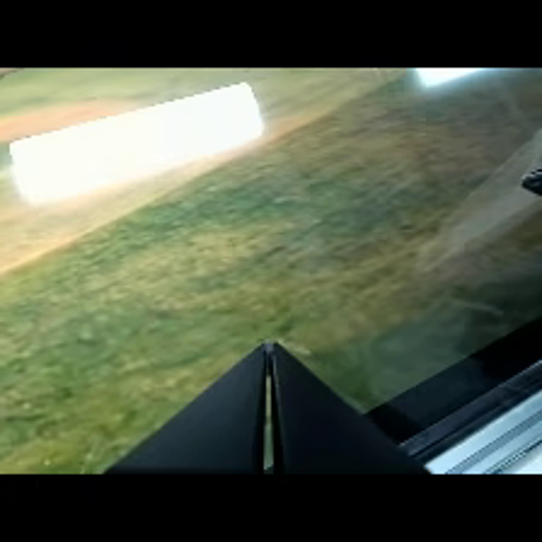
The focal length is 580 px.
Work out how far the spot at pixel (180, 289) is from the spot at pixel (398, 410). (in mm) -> 204mm.
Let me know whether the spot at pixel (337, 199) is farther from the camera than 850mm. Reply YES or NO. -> NO.
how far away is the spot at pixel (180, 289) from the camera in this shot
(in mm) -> 435mm.
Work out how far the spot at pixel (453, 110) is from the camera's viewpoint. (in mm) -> 547mm.
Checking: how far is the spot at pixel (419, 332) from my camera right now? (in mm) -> 495mm.
